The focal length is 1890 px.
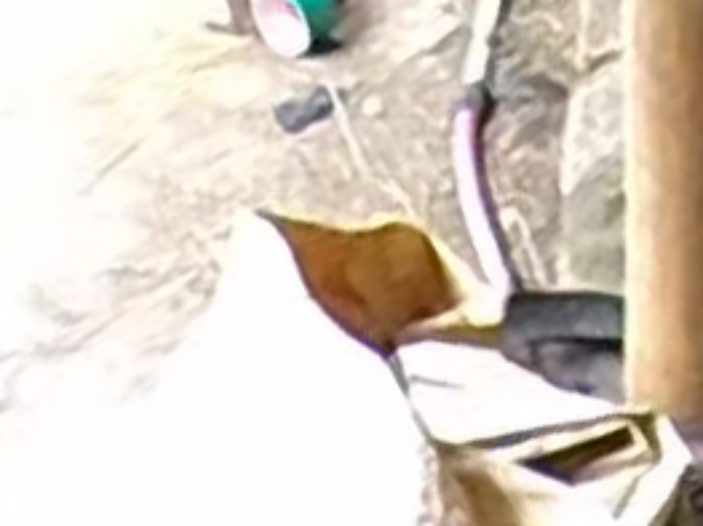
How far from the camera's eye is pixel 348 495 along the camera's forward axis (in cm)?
107.5

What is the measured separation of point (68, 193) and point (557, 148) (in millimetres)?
455

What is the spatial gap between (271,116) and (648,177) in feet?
2.18

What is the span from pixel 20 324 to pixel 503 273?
41.1cm

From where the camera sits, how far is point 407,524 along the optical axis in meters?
1.03

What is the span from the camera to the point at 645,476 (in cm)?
114.5

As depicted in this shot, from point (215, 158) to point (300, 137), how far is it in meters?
0.08

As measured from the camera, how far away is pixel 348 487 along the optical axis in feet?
3.53

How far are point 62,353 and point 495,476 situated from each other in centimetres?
57.1

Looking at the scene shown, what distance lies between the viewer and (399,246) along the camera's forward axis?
1.39 metres

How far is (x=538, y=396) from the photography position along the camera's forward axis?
1.24m

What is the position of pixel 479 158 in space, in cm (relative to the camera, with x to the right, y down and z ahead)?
(10.9, -8.8, 160.1)

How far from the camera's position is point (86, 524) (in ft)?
4.08

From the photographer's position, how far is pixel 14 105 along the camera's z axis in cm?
185.5

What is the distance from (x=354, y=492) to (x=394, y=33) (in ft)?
2.63

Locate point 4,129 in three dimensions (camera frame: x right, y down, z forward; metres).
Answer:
(-0.332, -0.128, 1.823)

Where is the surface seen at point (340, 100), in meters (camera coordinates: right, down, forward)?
(-0.010, -0.150, 1.742)

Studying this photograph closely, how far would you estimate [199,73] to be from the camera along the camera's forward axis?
6.031 ft
